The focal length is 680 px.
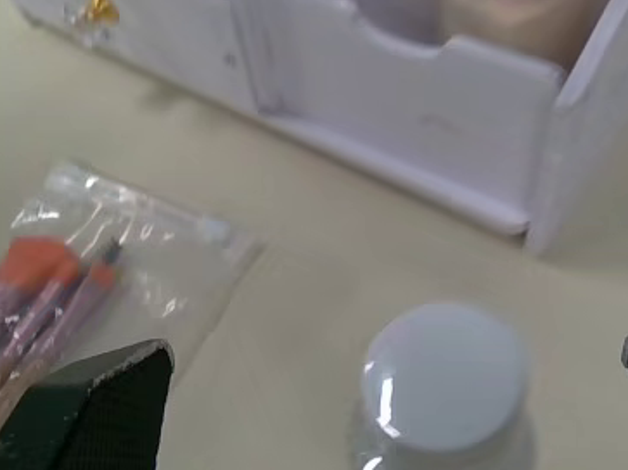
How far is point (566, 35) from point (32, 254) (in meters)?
0.19

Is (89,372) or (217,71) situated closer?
(89,372)

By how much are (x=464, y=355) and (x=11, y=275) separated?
19.7 cm

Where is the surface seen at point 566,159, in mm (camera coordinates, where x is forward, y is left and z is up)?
(193, -72, 21)

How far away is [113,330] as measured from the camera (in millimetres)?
234

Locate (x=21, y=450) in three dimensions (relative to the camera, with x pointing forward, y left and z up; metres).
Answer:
(0.064, 0.028, -0.021)

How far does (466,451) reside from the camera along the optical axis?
91mm

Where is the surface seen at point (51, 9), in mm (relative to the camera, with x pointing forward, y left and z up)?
(318, 118, 101)

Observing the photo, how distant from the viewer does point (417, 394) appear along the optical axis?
96 mm

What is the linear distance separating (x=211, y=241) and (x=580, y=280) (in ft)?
0.43

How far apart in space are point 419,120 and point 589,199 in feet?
0.22

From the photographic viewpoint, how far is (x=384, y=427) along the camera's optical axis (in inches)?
3.75

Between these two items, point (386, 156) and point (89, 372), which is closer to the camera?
point (89, 372)

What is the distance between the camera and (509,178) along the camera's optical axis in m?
0.21

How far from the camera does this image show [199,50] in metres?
0.27

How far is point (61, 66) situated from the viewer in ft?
1.09

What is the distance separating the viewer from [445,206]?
23.7 centimetres

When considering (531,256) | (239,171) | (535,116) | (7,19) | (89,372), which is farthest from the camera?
(7,19)

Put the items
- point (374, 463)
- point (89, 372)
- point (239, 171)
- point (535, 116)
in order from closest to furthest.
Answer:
1. point (89, 372)
2. point (374, 463)
3. point (535, 116)
4. point (239, 171)

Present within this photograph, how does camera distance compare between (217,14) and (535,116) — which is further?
(217,14)

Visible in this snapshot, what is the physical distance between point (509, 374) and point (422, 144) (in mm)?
145

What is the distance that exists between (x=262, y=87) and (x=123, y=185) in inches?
2.73

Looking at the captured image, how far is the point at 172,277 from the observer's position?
0.803 ft
